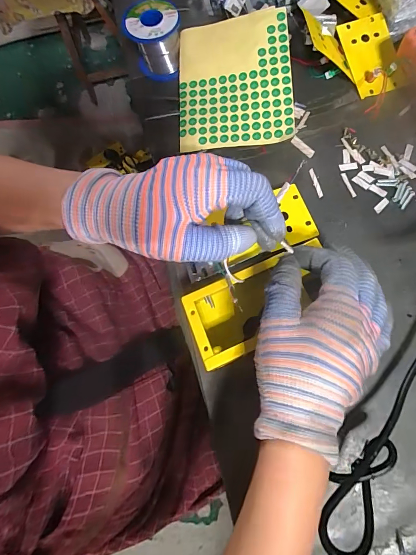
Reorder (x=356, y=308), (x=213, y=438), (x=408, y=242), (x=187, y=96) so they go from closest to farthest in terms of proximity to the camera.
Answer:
(x=356, y=308), (x=408, y=242), (x=187, y=96), (x=213, y=438)

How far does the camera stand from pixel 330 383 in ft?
0.665

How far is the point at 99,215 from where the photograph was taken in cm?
22.2

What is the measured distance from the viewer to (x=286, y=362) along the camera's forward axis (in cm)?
20.8

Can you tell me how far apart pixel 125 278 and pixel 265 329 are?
0.293m

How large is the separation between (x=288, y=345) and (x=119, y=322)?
0.858 feet

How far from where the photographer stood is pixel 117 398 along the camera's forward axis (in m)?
0.368

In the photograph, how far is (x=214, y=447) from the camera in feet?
1.528

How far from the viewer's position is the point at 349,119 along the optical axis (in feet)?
1.076

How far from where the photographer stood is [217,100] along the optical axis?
0.340 m

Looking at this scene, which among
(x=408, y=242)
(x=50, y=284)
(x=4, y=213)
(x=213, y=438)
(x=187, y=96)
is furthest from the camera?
(x=213, y=438)

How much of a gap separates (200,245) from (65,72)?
5.310 feet

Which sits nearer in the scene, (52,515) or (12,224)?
(12,224)

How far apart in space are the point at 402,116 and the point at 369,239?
0.155m

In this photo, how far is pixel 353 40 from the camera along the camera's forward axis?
12.75 inches

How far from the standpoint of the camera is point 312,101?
339 mm

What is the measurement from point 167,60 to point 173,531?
116.8 cm

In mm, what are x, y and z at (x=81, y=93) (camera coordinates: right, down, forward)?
(-547, -818, 1355)

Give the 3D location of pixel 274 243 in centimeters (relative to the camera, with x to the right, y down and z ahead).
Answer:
(5.2, -3.0, 24.4)

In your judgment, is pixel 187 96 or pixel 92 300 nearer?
pixel 187 96

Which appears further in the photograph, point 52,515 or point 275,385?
point 52,515

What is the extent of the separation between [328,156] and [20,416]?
0.343 metres

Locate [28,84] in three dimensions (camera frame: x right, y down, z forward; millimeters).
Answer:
(-824, -908, 1456)
